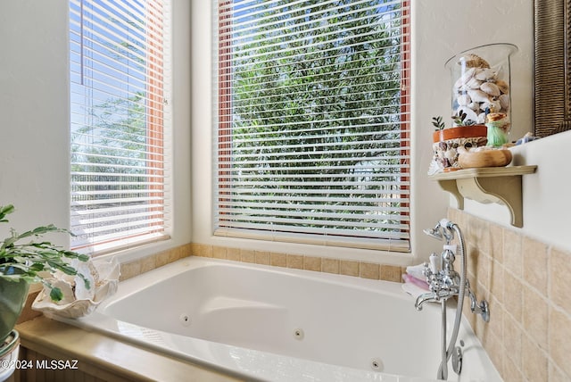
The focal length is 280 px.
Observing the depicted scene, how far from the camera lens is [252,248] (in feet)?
5.94

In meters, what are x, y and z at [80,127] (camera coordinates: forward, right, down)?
(1.33, -0.98, -0.30)

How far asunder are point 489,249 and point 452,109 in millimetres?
563

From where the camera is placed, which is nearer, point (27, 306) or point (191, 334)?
point (27, 306)

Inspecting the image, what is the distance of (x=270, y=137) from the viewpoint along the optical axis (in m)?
1.82

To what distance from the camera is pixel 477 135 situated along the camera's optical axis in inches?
34.7

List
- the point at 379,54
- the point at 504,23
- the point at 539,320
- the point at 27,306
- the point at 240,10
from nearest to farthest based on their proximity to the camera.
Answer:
the point at 539,320
the point at 27,306
the point at 504,23
the point at 379,54
the point at 240,10

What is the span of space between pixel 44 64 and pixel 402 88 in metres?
1.66

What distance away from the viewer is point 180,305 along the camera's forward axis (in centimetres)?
163

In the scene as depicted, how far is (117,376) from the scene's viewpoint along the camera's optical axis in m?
0.82

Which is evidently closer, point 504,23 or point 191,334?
point 504,23

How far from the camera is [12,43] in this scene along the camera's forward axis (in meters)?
1.05

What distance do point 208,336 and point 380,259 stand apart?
3.61 ft

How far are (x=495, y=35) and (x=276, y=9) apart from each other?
1208 millimetres

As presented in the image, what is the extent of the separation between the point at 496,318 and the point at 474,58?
910mm

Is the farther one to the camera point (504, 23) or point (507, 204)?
point (504, 23)

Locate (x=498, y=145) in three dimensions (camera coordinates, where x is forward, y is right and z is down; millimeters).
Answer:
(795, 608, -129)

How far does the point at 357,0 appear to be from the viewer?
1580mm

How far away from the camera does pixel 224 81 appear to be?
6.38 ft

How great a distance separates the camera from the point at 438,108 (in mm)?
1377

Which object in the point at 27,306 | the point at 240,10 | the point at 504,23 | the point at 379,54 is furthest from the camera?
the point at 240,10

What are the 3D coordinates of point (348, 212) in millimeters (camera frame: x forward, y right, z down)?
(1629, 368, 128)

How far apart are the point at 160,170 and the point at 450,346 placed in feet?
5.80
